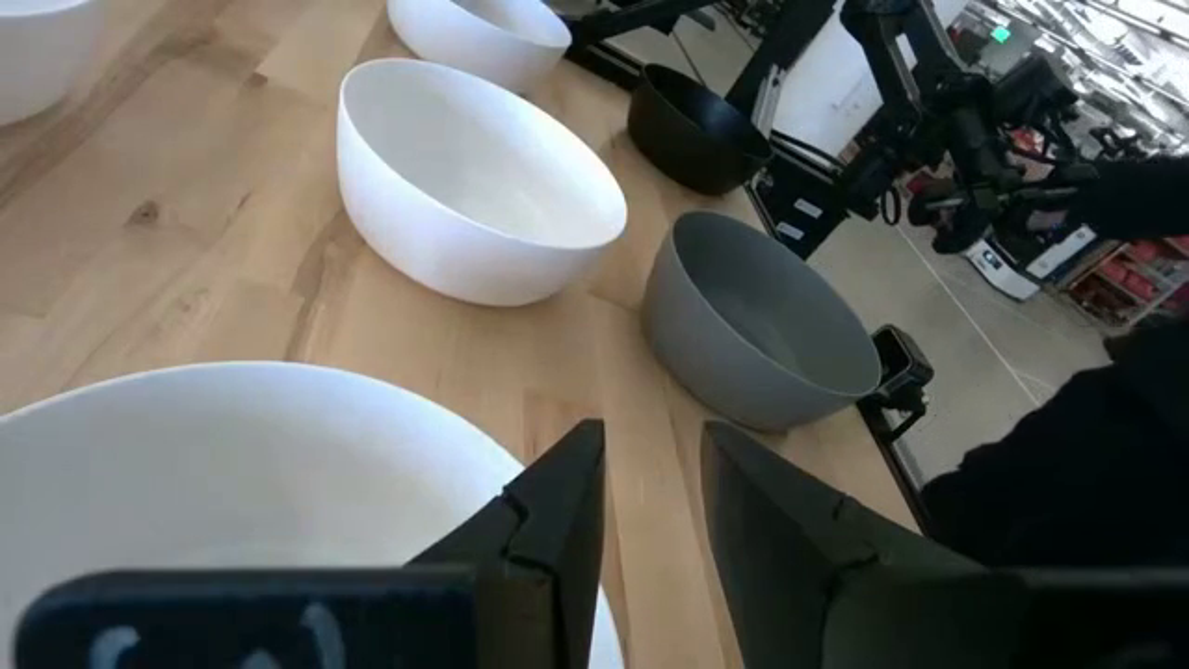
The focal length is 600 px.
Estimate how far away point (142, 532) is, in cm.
16.1
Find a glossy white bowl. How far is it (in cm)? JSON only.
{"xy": [472, 36], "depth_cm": 42.8}
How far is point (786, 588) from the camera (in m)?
0.069
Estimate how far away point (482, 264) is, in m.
0.261
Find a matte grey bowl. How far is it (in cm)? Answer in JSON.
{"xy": [762, 290], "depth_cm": 42.7}
